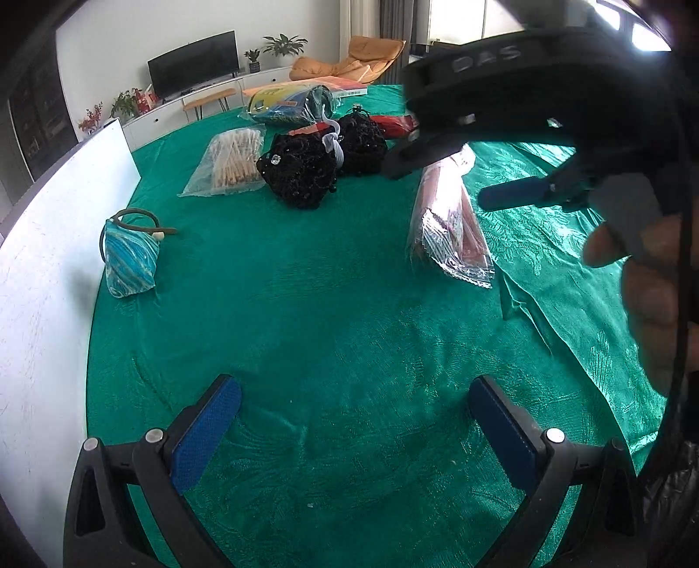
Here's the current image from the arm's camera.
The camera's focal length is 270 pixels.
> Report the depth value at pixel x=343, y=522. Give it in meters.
0.080 m
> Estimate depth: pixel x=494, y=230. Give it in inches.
6.8 in
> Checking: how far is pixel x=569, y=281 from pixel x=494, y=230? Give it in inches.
2.7 in
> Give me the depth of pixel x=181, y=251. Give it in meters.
0.163 m
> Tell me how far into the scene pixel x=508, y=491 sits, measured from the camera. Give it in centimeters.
8.1 cm
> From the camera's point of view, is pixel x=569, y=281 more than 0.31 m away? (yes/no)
no
